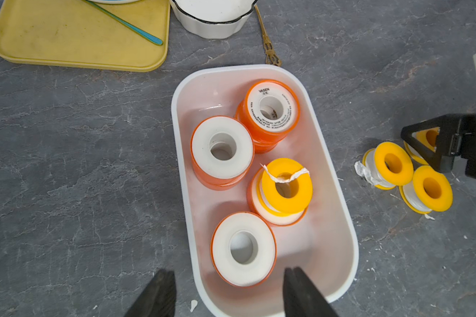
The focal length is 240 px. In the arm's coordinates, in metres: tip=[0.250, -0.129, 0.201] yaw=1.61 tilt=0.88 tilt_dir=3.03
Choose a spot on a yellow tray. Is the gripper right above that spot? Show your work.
Yellow tray: pixel (48, 29)
Spot straight below the gripper: (202, 261)
Gap right in the image ≈ -0.221 m
Gap up in the image ≈ 0.277 m
Image right, in the arm's axes = (cos(yaw), sin(yaw)) = (cos(1.61), sin(1.61)) = (-0.039, 0.999)
Image up, in the arm's axes = (-sin(yaw), cos(yaw)) = (-0.999, -0.039)
Move = gap right × image right + gap up × image up = -0.221 × (-0.039, 0.999) + 0.277 × (-0.999, -0.039) = (-0.268, -0.232) m
Target = tip + move = (0.250, -0.129) + (-0.268, -0.232) = (-0.018, -0.361) m
Length of the move = √((-0.268)² + (-0.232)²) = 0.354 m
Lined up (within 0.02 m)? 0.354 ≥ 0.02, so no
